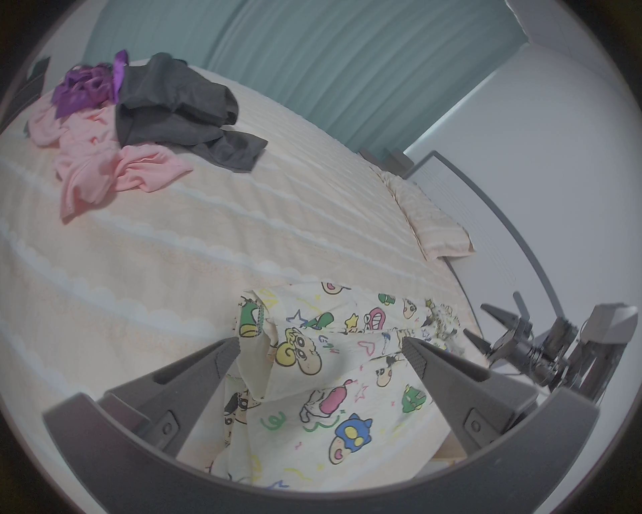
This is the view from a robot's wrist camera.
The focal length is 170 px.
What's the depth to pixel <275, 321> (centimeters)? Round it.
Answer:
14 centimeters.
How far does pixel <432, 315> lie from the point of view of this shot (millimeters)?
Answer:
359 millimeters.
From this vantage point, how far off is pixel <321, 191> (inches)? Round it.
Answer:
15 inches.
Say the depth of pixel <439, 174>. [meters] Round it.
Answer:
1.06 meters.
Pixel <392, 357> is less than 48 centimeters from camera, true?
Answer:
Yep.
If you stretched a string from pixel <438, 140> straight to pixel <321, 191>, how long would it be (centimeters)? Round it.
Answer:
152 centimeters.
